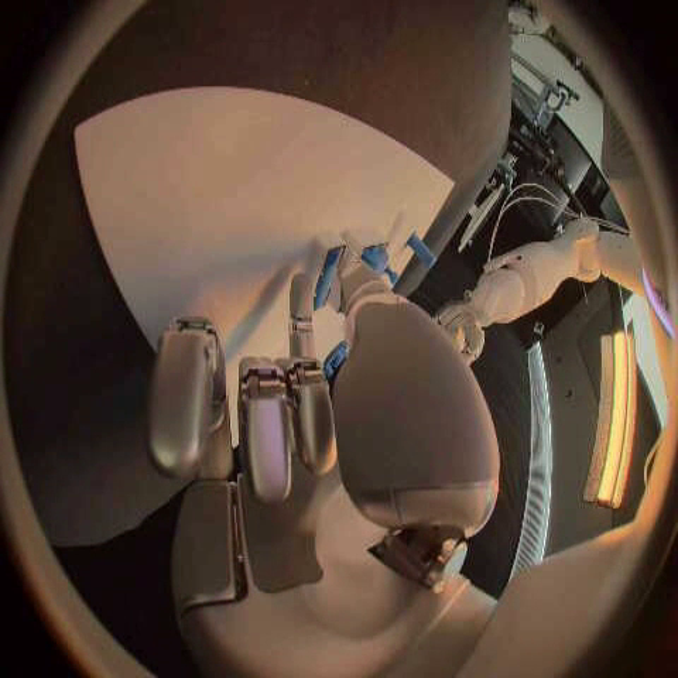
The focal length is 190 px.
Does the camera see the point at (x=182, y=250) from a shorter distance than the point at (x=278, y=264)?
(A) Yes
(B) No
A
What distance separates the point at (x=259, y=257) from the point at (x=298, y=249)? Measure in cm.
3.1 centimetres
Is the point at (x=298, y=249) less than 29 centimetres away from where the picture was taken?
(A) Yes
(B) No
A
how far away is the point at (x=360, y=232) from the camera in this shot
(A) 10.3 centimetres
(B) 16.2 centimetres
B
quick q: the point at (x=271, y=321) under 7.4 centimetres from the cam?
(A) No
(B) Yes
A
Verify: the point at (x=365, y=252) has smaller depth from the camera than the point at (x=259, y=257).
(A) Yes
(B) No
B
